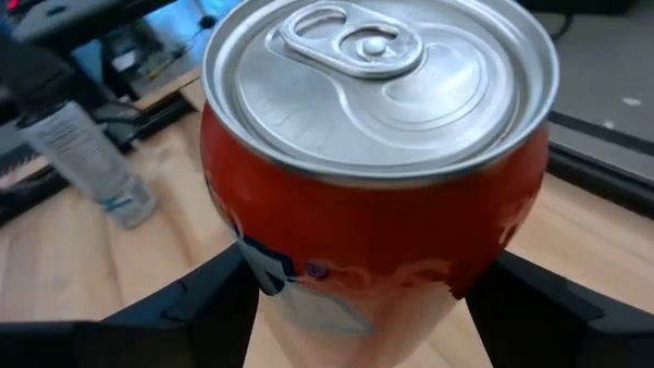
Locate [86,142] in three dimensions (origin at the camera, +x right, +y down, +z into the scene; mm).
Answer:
(-255, -44, 375)

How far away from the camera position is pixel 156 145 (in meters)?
0.58

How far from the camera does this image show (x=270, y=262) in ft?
0.19

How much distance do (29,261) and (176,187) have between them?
0.679ft

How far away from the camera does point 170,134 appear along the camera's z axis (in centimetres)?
59.6

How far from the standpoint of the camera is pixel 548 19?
6.416 feet

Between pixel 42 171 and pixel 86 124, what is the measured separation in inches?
12.17

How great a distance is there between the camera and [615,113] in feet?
4.72

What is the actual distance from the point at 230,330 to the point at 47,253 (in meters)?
0.52

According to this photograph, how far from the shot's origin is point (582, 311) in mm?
60

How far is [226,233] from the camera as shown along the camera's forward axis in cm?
39.4

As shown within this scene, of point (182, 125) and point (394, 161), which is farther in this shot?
point (182, 125)

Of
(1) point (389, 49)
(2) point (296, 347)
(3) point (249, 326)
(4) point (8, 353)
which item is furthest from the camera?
(2) point (296, 347)

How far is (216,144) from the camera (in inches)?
2.16

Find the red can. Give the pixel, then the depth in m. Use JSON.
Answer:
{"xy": [366, 176], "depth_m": 0.046}

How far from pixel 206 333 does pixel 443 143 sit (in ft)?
0.18

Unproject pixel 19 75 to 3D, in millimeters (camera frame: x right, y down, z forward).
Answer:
(-400, -141, 461)

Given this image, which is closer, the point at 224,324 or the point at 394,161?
the point at 394,161
